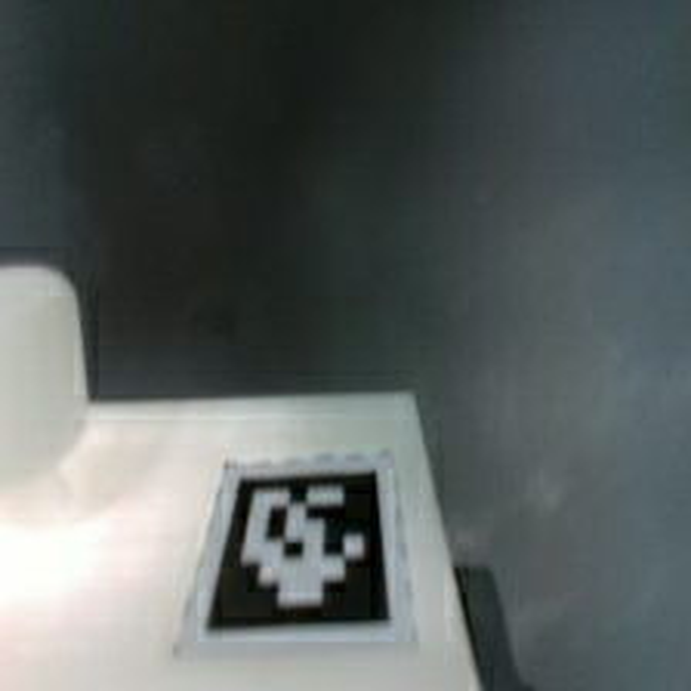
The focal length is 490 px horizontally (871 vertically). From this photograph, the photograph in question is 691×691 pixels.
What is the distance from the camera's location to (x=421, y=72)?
5.11 inches

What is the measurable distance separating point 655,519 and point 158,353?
159 millimetres

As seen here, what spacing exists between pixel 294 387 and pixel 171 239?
4.3cm

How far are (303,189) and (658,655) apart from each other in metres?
0.150

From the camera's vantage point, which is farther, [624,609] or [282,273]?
[624,609]

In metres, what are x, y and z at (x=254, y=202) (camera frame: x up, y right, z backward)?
(0.022, -0.027, -0.136)

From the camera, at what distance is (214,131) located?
5.22 inches

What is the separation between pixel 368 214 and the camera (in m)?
0.137

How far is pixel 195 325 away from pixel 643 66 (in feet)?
0.426

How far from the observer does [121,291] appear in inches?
5.58

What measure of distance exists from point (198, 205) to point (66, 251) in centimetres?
3.9

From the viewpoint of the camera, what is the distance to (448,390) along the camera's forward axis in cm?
14.8

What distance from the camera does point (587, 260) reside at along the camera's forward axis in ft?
0.459

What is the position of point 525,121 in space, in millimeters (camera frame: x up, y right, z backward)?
(33, 47, -132)

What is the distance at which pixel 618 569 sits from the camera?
0.528 ft

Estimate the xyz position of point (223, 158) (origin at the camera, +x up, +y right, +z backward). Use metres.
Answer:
(0.028, -0.035, -0.134)

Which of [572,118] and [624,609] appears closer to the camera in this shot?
[572,118]

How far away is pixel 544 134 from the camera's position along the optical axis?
133mm

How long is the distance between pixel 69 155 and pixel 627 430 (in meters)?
0.169

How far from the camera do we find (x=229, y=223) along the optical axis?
0.452 feet
